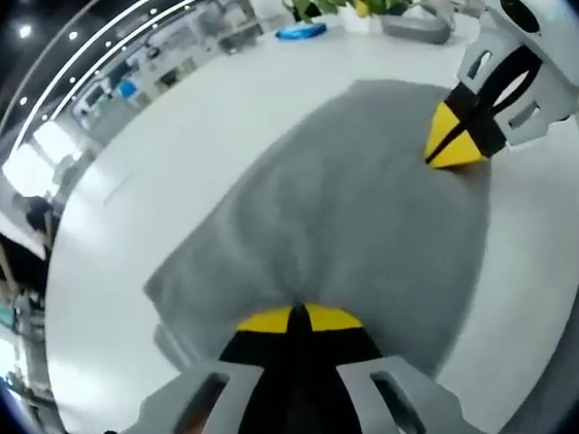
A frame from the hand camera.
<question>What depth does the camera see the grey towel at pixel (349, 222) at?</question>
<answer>That's 14.0 centimeters.</answer>
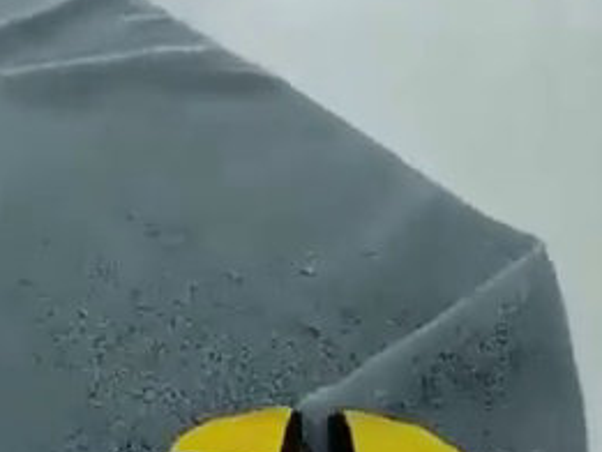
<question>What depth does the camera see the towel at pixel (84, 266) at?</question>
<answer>That's 15.1 centimeters.</answer>
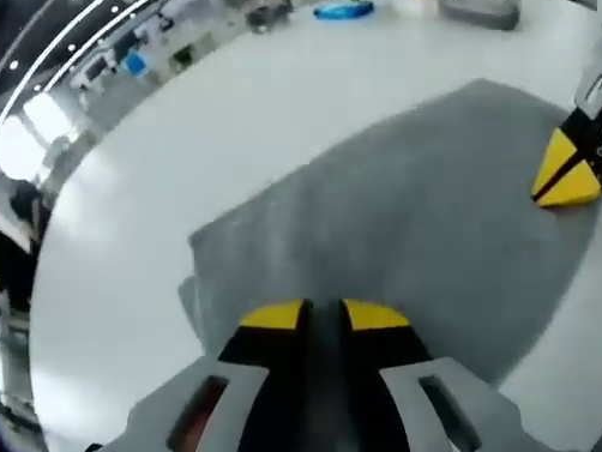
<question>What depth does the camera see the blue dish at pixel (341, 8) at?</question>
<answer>That's 46.6 centimeters.</answer>
